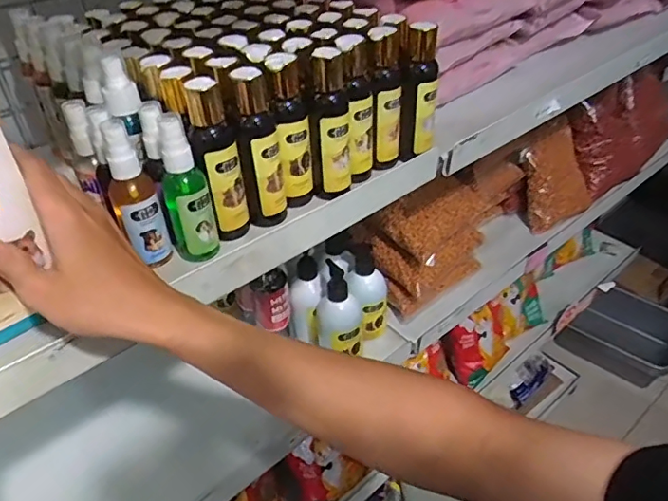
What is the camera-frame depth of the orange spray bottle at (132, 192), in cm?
41.6
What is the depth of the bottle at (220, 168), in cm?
43.8
